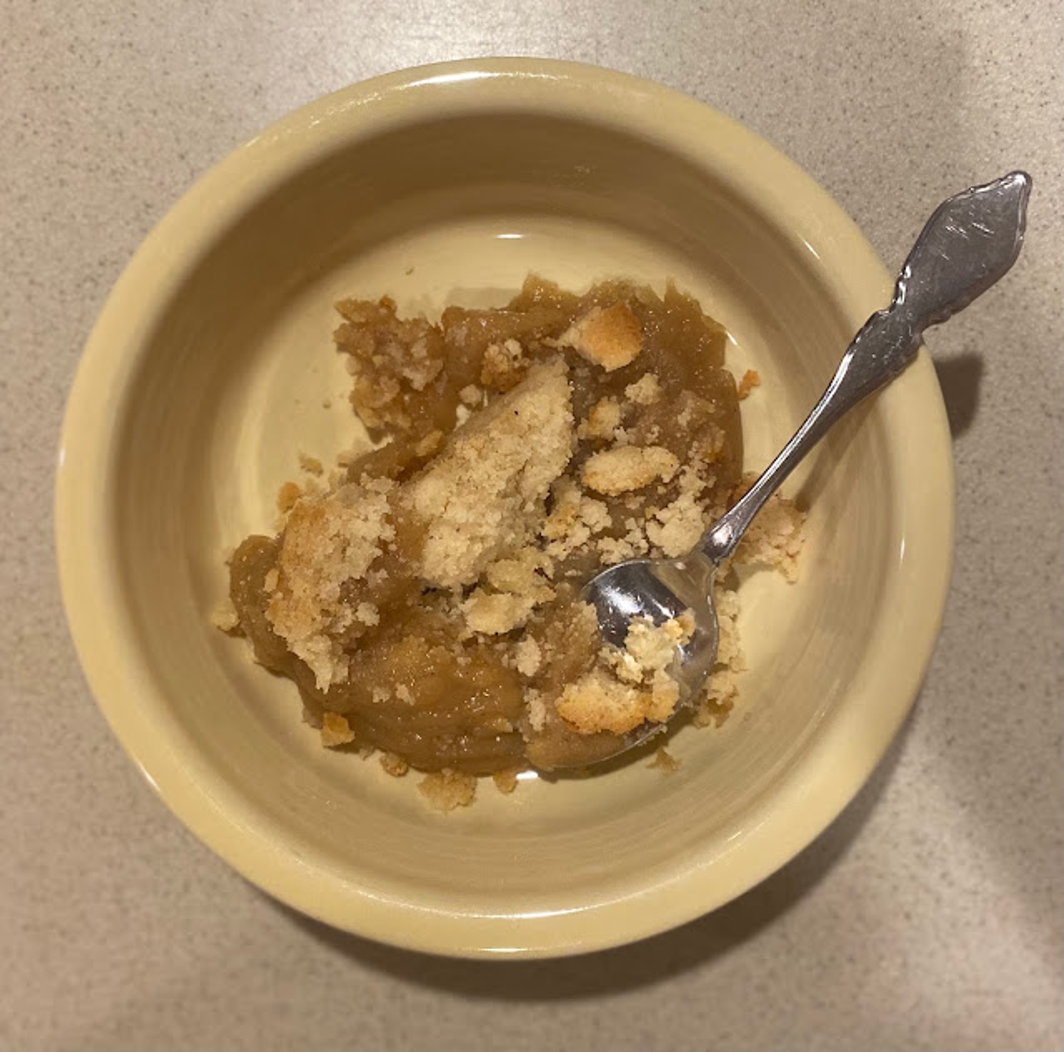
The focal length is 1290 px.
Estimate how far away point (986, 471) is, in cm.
29.0
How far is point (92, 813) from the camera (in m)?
0.295
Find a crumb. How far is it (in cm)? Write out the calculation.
Pixel: (493, 478)
Edges: (425, 581), (563, 365)
Size in pixels = √((563 - 425)² + (581 - 365)²) = 256 px
Actual size ≈ 5.2 cm
Distance from the camera = focal length · actual size / size in pixels = 1290 · 5.2 / 256 = 26.2 cm
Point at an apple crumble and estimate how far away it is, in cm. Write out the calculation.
Pixel: (505, 533)
Edges: (325, 743), (695, 303)
Size in pixels = √((695 - 325)² + (743 - 303)²) = 575 px
Actual size ≈ 11.8 cm
Distance from the camera = focal length · actual size / size in pixels = 1290 · 11.8 / 575 = 26.5 cm
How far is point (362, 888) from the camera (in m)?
0.241
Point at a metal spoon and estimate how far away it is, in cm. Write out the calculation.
Pixel: (861, 372)
Edges: (621, 751), (1026, 177)
Size in pixels = √((1026 - 621)² + (751 - 177)²) = 702 px
Actual size ≈ 13.4 cm
Distance from the camera = focal length · actual size / size in pixels = 1290 · 13.4 / 702 = 24.6 cm
